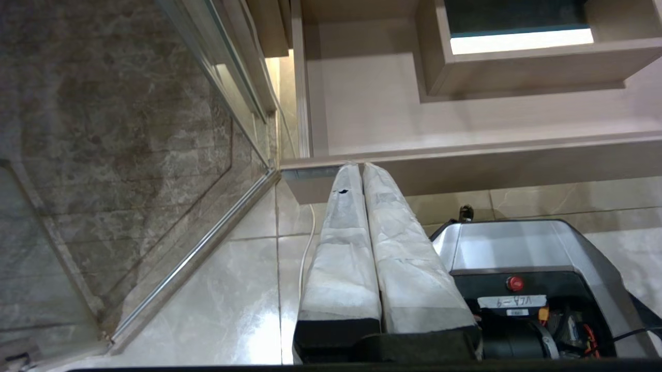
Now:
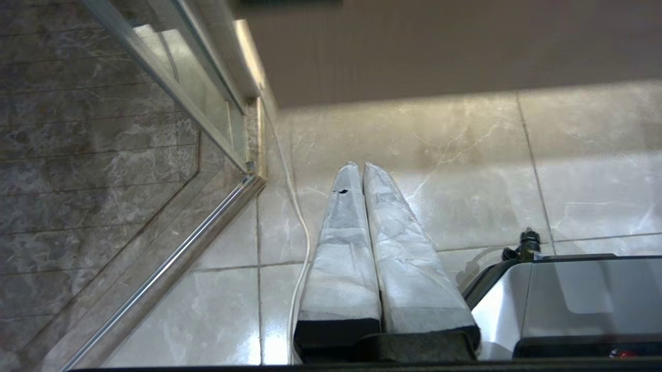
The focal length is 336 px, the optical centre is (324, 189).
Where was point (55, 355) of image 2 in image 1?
[131, 297]
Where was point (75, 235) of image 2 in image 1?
[140, 213]
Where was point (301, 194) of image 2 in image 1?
hidden
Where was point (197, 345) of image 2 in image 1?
[232, 294]
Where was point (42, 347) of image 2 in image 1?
[120, 294]
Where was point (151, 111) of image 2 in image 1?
[193, 120]
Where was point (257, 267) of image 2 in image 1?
[276, 238]
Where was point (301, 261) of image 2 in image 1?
[308, 233]
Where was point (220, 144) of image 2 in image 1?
[255, 146]
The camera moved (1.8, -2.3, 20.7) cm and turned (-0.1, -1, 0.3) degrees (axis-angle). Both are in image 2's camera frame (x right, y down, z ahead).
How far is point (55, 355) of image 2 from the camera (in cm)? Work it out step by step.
Same point in image 1: (131, 297)
Lens distortion: small
Without the rotation = (131, 297) rotated by (0.1, 1, -0.3) degrees = (139, 296)
Parallax in x = 139 - 55 = 84 px
Pixels from centre = 139 - 324 = -185 px
Depth = (focal length × move right - pixels from centre × move ahead) / parallax = (336 × 1.8 - (-185) × 20.7) / 84 = (604.8 - (-3829.5)) / 84 = 4434.3 / 84 = 52.8 cm
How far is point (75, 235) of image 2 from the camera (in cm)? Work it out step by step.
Same point in image 1: (140, 213)
Lens distortion: small
Without the rotation = (140, 213) rotated by (0.1, 1, -0.3) degrees = (148, 213)
Parallax in x = 148 - 75 = 73 px
Pixels from centre = 148 - 324 = -176 px
Depth = (focal length × move right - pixels from centre × move ahead) / parallax = (336 × 1.8 - (-176) × 20.7) / 73 = (604.8 - (-3643.2)) / 73 = 4248 / 73 = 58.2 cm
